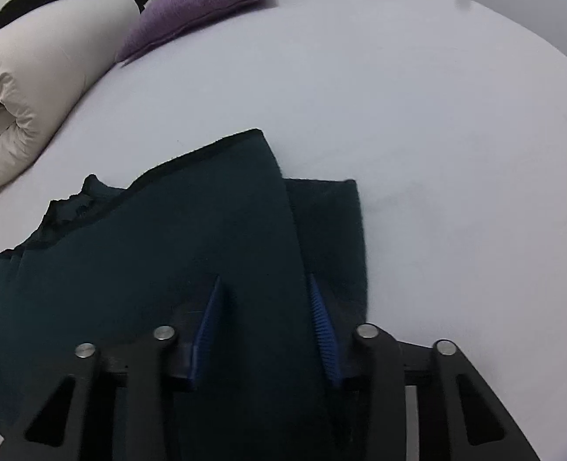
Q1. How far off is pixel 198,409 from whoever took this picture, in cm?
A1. 10.2 cm

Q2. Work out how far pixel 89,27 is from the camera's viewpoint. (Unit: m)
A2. 0.438 m

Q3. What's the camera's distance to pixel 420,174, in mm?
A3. 150 mm

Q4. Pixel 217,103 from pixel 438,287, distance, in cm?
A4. 25.5 cm

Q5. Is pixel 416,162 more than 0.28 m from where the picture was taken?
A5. No

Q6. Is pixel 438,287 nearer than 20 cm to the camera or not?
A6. Yes

